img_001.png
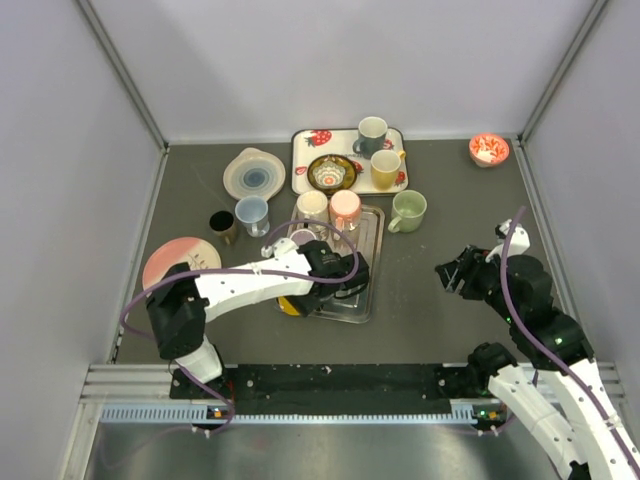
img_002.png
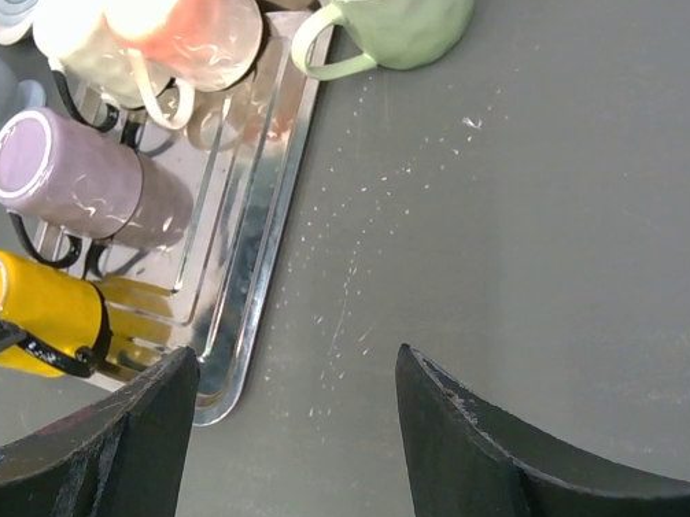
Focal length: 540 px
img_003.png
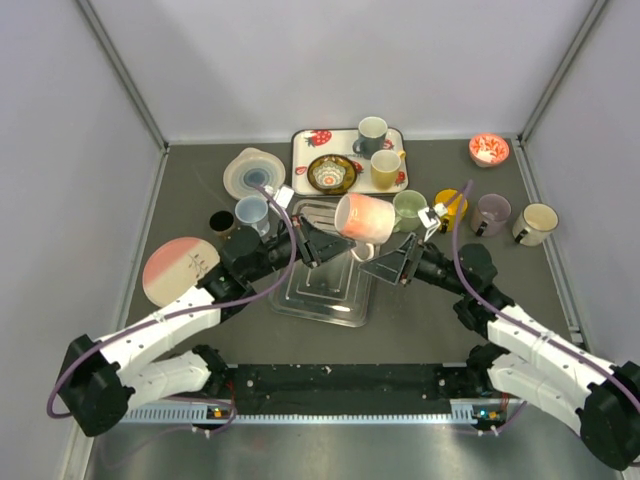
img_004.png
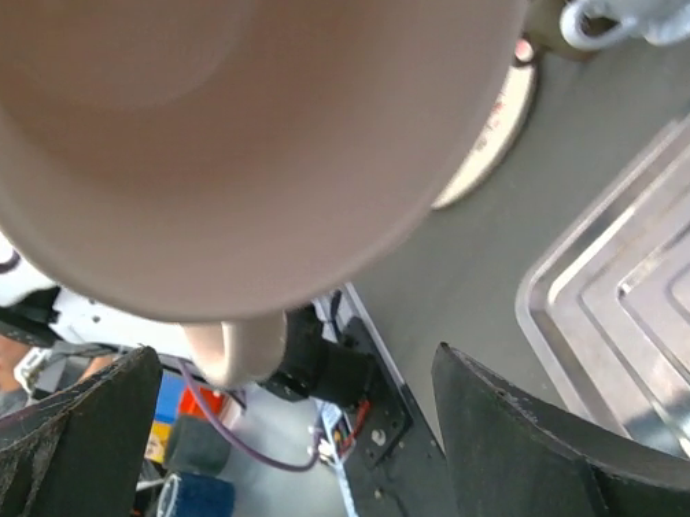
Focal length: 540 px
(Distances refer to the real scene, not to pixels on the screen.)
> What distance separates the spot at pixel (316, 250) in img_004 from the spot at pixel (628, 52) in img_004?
17.6 inches.
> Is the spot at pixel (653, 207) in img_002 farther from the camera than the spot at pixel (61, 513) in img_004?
Yes.
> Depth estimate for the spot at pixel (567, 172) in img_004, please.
18.0 inches.
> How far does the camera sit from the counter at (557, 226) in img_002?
12.8 inches.
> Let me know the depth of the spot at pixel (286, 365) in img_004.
19.4 inches.
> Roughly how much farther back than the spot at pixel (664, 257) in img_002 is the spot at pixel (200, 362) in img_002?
3.7 inches.
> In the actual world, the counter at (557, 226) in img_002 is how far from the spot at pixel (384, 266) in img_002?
4.2 inches.
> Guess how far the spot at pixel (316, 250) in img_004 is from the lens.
4.2 inches.
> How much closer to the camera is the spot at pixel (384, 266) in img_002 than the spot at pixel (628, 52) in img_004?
3.6 inches.
